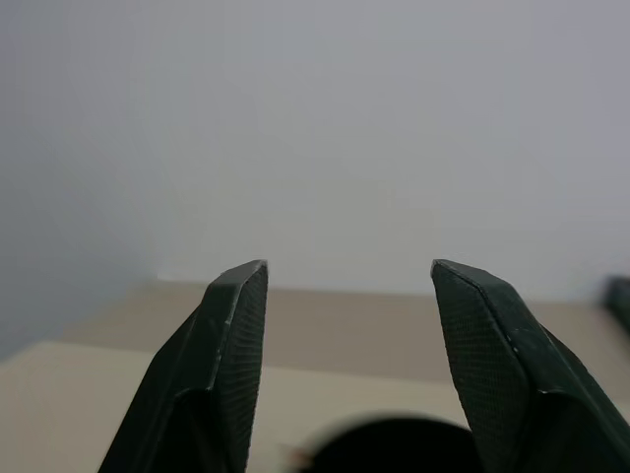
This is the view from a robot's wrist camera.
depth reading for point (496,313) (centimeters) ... 6.8
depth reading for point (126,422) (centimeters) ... 5.9
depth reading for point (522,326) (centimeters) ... 6.5
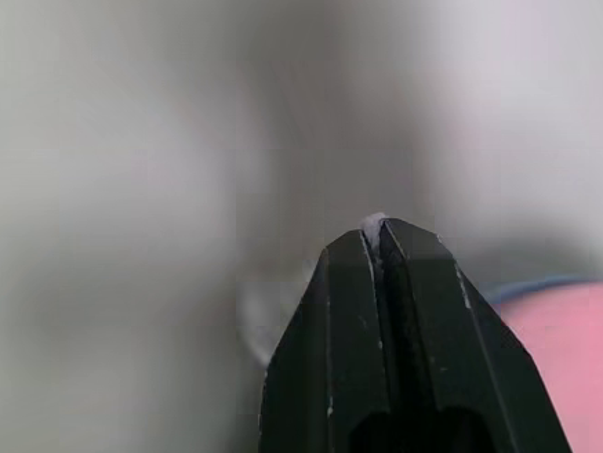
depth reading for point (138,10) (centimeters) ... 11.3
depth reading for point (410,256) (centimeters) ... 7.6
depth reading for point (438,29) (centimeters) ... 15.8
